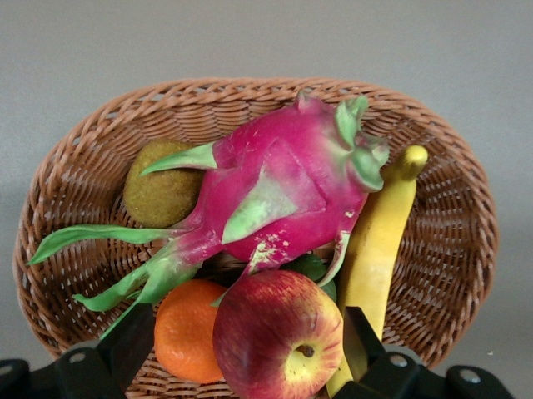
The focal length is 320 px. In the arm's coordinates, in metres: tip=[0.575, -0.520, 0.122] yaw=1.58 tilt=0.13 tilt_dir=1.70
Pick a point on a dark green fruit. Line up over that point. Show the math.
Dark green fruit: pixel (160, 199)
Going straight down, the gripper lands at: (248, 324)
Gap right in the image ≈ -0.053 m
Gap up in the image ≈ 0.062 m
Image right, in the arm's axes = (cos(yaw), sin(yaw)) = (cos(1.58), sin(1.58)) = (-0.009, 1.000)
Image up, in the arm's axes = (-sin(yaw), cos(yaw)) = (-1.000, -0.009)
Move = gap right × image right + gap up × image up = -0.053 × (-0.009, 1.000) + 0.062 × (-1.000, -0.009) = (-0.062, -0.054) m
Target = tip + move = (0.575, -0.520) + (-0.062, -0.054) = (0.513, -0.574) m
Length of the move = √((-0.062)² + (-0.054)²) = 0.082 m
Already lined up (within 0.02 m)? 0.082 ≥ 0.02, so no
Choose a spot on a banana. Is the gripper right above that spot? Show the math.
Banana: pixel (365, 276)
Going straight down, the gripper lands at: (248, 324)
Gap right in the image ≈ 0.092 m
Gap up in the image ≈ -0.001 m
Image right, in the arm's axes = (cos(yaw), sin(yaw)) = (cos(1.58), sin(1.58)) = (-0.009, 1.000)
Image up, in the arm's axes = (-sin(yaw), cos(yaw)) = (-1.000, -0.009)
Move = gap right × image right + gap up × image up = 0.092 × (-0.009, 1.000) + (-0.001) × (-1.000, -0.009) = (0.000, 0.092) m
Target = tip + move = (0.575, -0.520) + (0.000, 0.092) = (0.575, -0.428) m
Length of the move = √(0.000² + 0.092²) = 0.092 m
Lined up (within 0.02 m)? 0.092 ≥ 0.02, so no
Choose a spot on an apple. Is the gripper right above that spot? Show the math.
Apple: pixel (278, 330)
Going straight down, the gripper lands at: (248, 324)
Gap right in the image ≈ 0.014 m
Gap up in the image ≈ 0.000 m
Image right, in the arm's axes = (cos(yaw), sin(yaw)) = (cos(1.58), sin(1.58)) = (-0.009, 1.000)
Image up, in the arm's axes = (-sin(yaw), cos(yaw)) = (-1.000, -0.009)
Move = gap right × image right + gap up × image up = 0.014 × (-0.009, 1.000) + 0.000 × (-1.000, -0.009) = (0.000, 0.014) m
Target = tip + move = (0.575, -0.520) + (0.000, 0.014) = (0.575, -0.506) m
Length of the move = √(0.000² + 0.014²) = 0.014 m
Lined up (within 0.02 m)? 0.014 < 0.02, so yes
